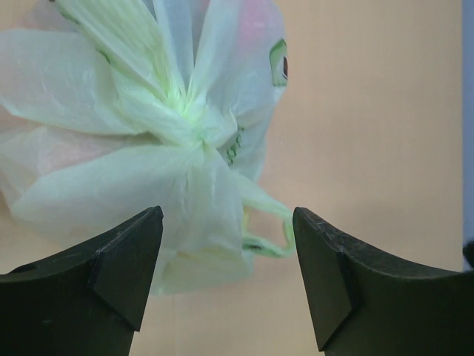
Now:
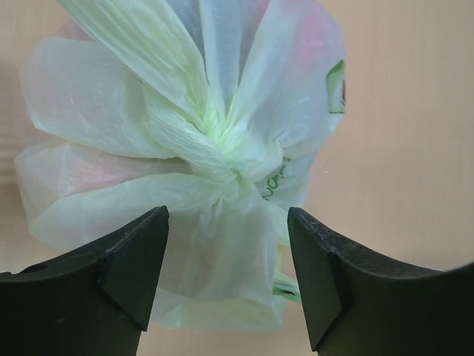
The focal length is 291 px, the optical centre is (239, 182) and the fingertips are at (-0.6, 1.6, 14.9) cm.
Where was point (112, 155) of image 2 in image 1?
[87, 134]
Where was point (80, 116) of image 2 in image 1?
[54, 100]
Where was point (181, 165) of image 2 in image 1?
[151, 141]
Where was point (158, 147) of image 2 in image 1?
[129, 123]
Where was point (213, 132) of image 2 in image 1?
[177, 106]
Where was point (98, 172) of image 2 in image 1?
[75, 150]
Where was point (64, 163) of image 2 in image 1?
[42, 144]
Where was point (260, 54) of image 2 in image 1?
[210, 36]
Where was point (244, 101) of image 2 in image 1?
[200, 78]
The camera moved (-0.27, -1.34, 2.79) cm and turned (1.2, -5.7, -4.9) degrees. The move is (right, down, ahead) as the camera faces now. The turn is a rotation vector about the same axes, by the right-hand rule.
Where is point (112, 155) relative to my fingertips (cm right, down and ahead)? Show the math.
Match in image 1: (87, 134)
Lens distortion: too large to triangulate
Estimated depth ≈ 17.3 cm
Right of the camera = (x − centre x) × depth ÷ focal length = (112 − 239) × 17.3 ÷ 291 = -7.6 cm
Down from the camera = (y − centre y) × depth ÷ focal length = (155 − 182) × 17.3 ÷ 291 = -1.6 cm
Offset = (right, down, depth) − fingertips = (-7.6, -1.6, 17.3) − (-0.6, 1.6, 14.9) = (-7.0, -3.2, 2.4) cm
Between the fingers? no
